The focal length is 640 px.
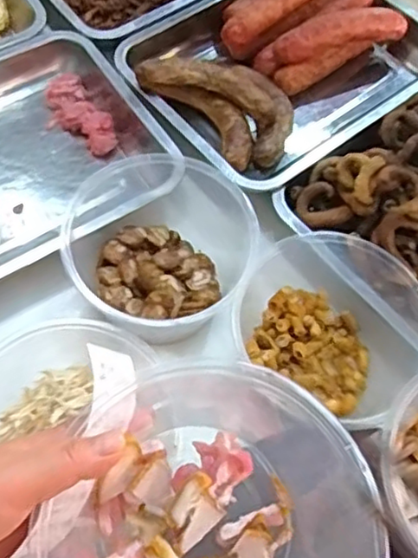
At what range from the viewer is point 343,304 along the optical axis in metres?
0.62

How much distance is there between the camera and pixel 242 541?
40.0 centimetres

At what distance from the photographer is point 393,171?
2.053 ft

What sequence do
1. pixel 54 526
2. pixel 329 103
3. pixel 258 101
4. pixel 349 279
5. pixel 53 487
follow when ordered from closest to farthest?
pixel 53 487 < pixel 54 526 < pixel 349 279 < pixel 258 101 < pixel 329 103

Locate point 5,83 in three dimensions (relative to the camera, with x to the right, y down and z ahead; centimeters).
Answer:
(-23.3, -22.4, 72.0)

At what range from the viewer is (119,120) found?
0.74 meters

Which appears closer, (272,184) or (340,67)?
(272,184)

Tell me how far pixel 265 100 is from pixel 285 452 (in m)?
0.38

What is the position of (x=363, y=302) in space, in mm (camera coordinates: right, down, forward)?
(146, 22, 621)

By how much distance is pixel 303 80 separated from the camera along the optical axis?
75.3 cm

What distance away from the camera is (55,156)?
706mm

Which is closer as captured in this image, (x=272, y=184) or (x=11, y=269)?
(x=11, y=269)

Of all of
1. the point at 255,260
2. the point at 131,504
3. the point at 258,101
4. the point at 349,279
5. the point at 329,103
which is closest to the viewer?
the point at 131,504

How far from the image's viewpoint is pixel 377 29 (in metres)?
0.75

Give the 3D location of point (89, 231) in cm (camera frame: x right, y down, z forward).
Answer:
(-11.6, -4.6, 62.1)

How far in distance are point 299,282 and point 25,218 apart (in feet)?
0.95

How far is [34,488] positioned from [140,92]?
19.79 inches

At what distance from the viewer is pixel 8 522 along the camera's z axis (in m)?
0.30

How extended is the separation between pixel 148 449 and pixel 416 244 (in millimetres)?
351

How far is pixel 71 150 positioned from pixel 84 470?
1.568ft

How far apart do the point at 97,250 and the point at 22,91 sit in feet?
0.80

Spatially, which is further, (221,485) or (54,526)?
(221,485)

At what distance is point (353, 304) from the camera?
0.62 metres
